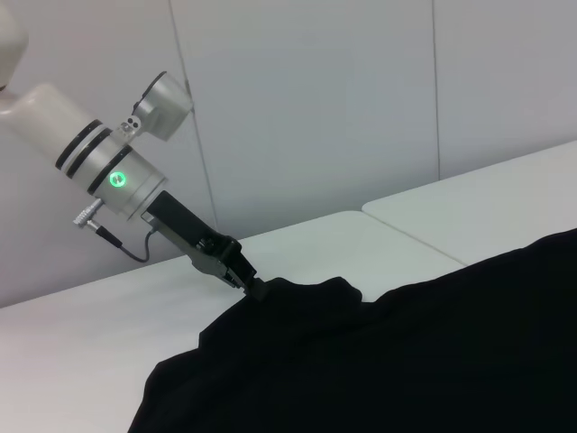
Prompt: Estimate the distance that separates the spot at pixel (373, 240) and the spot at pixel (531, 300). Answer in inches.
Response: Roughly 9.1 in in a straight line.

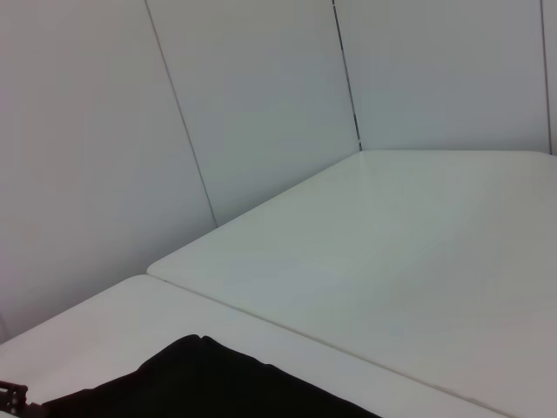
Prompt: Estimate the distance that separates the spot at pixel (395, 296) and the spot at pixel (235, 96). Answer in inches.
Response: Roughly 20.9 in in a straight line.

